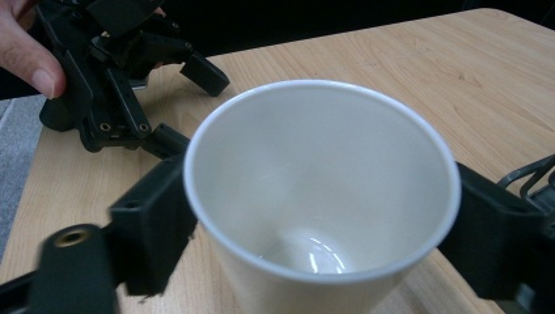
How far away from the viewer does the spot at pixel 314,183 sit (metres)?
0.12 metres.
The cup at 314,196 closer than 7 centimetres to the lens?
No.
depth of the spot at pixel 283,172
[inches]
5 inches.
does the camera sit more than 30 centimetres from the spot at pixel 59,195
No.
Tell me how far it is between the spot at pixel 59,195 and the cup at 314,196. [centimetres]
18 centimetres.
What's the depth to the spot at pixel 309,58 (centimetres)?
33 centimetres.
